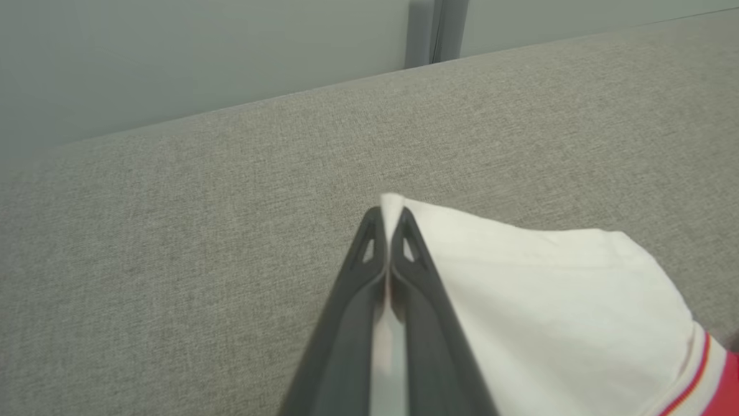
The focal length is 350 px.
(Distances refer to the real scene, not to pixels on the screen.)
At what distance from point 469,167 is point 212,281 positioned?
0.14 m

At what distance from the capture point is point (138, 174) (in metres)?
0.19

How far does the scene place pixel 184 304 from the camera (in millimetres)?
155

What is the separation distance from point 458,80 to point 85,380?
244 mm

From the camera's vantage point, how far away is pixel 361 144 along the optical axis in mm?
197

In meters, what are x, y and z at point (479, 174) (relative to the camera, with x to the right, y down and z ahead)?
(0.058, -0.017, 0.183)

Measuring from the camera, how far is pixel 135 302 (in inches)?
6.15

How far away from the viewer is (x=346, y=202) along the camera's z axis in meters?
0.18

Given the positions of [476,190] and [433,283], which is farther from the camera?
[476,190]

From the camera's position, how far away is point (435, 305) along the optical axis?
0.07 m

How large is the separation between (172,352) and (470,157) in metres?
0.17

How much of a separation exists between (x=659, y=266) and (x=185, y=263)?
217mm

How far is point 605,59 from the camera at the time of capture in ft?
0.74

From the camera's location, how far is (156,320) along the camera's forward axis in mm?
152

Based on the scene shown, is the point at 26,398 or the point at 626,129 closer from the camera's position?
the point at 26,398

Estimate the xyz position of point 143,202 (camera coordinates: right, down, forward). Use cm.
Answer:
(-11.8, -0.3, 18.3)

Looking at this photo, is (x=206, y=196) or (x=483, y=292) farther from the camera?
(x=206, y=196)

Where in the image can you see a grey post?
(420,28)
